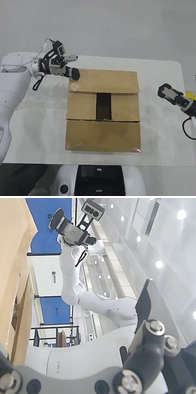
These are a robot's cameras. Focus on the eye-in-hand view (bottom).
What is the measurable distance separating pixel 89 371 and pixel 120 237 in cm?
746.6

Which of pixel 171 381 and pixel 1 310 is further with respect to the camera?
pixel 1 310

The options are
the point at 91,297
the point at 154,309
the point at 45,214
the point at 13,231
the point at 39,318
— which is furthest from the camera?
the point at 39,318

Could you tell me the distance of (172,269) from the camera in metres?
5.267

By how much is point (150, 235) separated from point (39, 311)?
15.828 feet

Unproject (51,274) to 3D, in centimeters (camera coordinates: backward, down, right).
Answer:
(-366.0, -49.9, -109.2)

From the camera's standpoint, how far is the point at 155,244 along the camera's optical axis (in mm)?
5892

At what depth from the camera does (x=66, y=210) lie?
9.011 feet

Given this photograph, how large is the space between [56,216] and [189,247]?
519.4 cm

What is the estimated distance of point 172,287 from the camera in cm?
544.6

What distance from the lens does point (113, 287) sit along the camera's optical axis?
698.9 cm

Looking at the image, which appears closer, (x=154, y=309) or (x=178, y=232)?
(x=154, y=309)

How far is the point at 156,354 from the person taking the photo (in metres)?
0.077

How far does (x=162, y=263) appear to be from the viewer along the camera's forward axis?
5700 mm

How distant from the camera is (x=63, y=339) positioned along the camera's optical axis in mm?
2525

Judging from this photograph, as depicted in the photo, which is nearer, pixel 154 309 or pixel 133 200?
pixel 154 309

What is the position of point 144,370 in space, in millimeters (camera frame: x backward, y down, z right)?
(-73, 30, 19)

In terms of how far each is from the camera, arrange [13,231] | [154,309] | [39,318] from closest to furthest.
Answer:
[154,309] < [13,231] < [39,318]

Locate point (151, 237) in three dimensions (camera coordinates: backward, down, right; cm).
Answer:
(-603.1, -215.1, 198.3)

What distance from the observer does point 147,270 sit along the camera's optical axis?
21.203ft

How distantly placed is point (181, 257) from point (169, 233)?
95.2 cm

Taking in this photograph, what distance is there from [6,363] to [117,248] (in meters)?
7.648

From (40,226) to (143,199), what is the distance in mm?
4745
